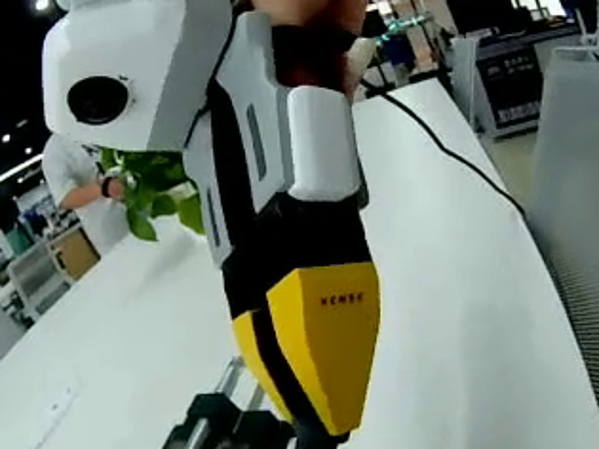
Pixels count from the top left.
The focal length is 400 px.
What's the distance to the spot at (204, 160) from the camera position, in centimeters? Approximately 17 centimeters
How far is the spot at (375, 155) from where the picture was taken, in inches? Approximately 34 inches
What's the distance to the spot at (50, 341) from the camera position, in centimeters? Approximately 73 centimeters
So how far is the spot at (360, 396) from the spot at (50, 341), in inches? Approximately 34 inches
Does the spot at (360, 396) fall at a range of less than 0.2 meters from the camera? Yes
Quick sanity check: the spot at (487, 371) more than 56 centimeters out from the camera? No
